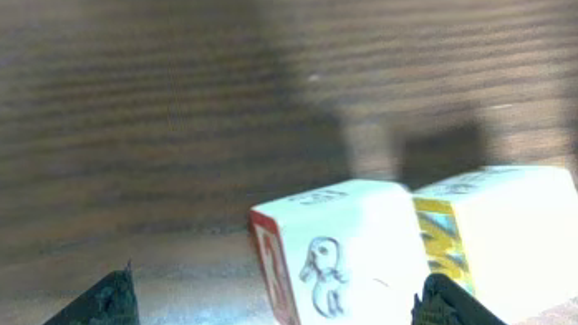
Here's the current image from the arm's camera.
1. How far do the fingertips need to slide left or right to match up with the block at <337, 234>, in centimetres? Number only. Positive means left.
-1.3
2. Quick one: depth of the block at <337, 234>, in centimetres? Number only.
11.5
